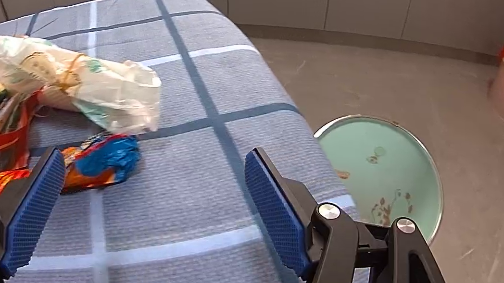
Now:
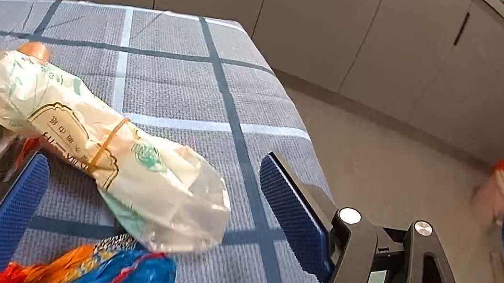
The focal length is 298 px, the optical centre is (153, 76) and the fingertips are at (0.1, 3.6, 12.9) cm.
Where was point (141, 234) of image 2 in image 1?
[105, 122]
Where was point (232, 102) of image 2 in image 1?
[181, 39]
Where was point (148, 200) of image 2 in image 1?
[100, 92]
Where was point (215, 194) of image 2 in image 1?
[146, 79]
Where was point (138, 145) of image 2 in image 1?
[88, 62]
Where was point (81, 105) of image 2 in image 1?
[51, 50]
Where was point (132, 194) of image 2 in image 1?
[90, 92]
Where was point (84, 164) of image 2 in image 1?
[59, 86]
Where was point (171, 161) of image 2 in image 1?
[115, 67]
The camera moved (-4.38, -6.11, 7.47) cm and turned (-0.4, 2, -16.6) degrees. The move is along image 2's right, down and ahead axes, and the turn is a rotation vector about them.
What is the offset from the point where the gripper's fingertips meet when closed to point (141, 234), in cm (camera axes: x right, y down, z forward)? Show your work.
In image 1: (105, 122)
Lens distortion: too large to triangulate
Estimated depth ≈ 13.7 cm
Right of the camera ≈ -0.6 cm
Down from the camera ≈ 8.1 cm
Offset = (right, down, depth) - fingertips = (-0.6, 8.1, 13.7) - (0.1, 3.6, 12.9) = (-0.7, 4.5, 0.8) cm
Between the fingers? no
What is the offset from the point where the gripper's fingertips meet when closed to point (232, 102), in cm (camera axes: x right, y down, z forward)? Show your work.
In image 1: (181, 39)
Lens distortion: small
Without the rotation = (181, 39) rotated by (0.4, -2, 16.6) degrees = (180, 45)
Disparity in y = 45 - 102 = -57 px
Pixels from centre = 45 - 76 = -31 px
Depth = (focal length × move down - pixels from centre × move ahead) / disparity = (298 × (-6.11) - (-31) × 7.47) / (-57) = (-1820.78 - (-231.57)) / (-57) = -1589.21 / (-57) = 27.9 cm
Right of the camera ≈ 7.7 cm
Down from the camera ≈ 2.5 cm
Offset = (right, down, depth) - fingertips = (7.7, 2.5, 27.9) - (0.1, 3.6, 12.9) = (7.6, -1.1, 15.0) cm
Between the fingers? no
